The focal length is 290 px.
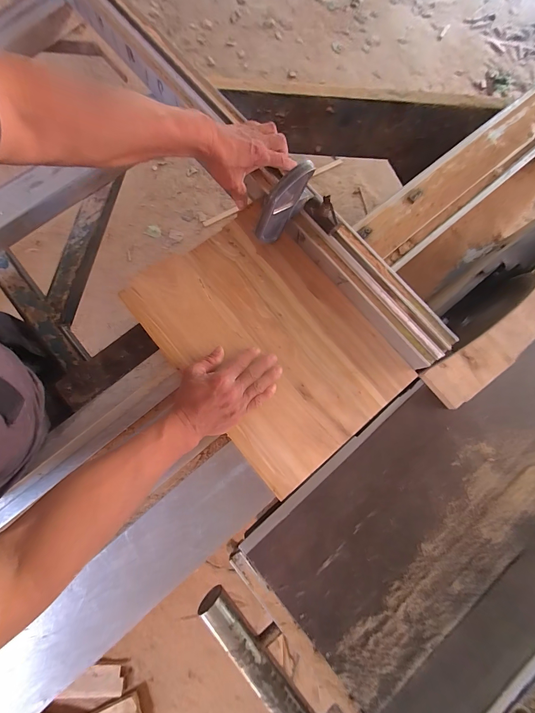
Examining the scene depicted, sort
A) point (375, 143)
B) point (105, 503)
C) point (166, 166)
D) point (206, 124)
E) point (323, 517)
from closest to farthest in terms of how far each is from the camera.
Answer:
point (105, 503) → point (206, 124) → point (323, 517) → point (375, 143) → point (166, 166)

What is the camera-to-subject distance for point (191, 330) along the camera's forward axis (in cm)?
46.4

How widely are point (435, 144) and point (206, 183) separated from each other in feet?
3.529

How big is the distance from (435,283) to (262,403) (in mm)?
598

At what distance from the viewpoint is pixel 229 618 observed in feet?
1.473

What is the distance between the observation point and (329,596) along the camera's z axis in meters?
0.437

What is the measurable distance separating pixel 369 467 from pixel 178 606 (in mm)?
1155

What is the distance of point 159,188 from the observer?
1.486 m

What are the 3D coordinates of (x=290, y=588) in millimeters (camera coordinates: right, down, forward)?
(32, 344, 439)

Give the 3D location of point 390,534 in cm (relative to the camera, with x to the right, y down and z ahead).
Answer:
(18.5, 27.3, 46.0)

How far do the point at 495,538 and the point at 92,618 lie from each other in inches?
24.13

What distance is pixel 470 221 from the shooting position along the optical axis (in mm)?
801

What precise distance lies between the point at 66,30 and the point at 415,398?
111.0 centimetres

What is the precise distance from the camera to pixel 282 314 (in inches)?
19.23

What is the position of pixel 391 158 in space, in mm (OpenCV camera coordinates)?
(497, -808, 1202)

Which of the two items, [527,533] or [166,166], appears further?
[166,166]

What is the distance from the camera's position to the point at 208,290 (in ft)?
1.581

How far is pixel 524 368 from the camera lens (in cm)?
53.9

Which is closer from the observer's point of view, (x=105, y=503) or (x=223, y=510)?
(x=105, y=503)

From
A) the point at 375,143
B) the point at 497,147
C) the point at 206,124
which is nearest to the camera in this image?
the point at 206,124

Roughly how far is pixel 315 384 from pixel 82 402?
1.238ft

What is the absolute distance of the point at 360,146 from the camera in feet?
3.789

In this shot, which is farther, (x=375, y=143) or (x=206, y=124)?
(x=375, y=143)
